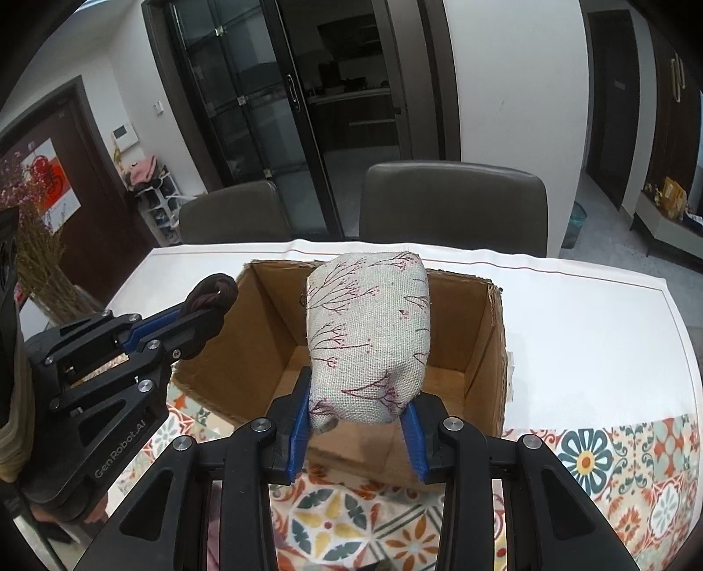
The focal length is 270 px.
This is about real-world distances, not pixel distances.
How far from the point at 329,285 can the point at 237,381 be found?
0.177 meters

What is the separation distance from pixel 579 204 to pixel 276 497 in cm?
199.9

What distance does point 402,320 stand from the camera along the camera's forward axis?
10.7 centimetres

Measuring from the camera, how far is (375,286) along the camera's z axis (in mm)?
124

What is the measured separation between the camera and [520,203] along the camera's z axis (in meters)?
0.401

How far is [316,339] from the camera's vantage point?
118mm

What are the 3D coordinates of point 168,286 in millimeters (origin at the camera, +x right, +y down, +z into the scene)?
(-463, -41, 554)

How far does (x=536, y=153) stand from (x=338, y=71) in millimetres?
2886

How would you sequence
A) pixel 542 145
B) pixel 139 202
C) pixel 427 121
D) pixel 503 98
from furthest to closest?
pixel 139 202
pixel 427 121
pixel 542 145
pixel 503 98

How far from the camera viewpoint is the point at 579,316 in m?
0.297

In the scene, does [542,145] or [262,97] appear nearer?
[542,145]

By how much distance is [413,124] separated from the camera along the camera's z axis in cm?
113.4

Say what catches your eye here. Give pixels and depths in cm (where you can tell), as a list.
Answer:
- cardboard box [483,351]: 19.6 cm
- colourful tile-patterned covering [615,461]
- dark-framed glass sliding door [263,110]
- bench [593,316]
- stuffed linen pouch [369,334]: 10.4 cm

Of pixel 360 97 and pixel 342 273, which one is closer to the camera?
pixel 342 273

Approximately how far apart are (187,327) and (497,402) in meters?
0.171

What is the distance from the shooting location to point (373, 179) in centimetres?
48.6

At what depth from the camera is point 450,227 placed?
1.559 feet

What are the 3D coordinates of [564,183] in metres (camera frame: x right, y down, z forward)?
(0.962, -0.547, 0.878)
